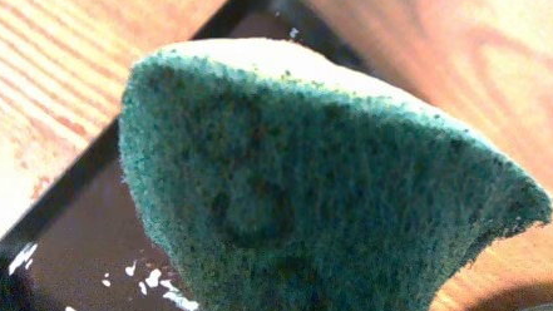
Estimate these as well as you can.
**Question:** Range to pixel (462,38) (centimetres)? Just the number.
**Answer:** 33.0

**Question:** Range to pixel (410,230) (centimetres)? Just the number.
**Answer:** 5.9

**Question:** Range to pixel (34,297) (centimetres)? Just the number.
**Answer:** 26.7

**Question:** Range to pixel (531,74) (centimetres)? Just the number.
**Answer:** 34.2

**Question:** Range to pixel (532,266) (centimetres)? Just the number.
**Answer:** 33.9

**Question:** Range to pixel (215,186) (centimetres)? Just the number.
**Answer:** 6.1

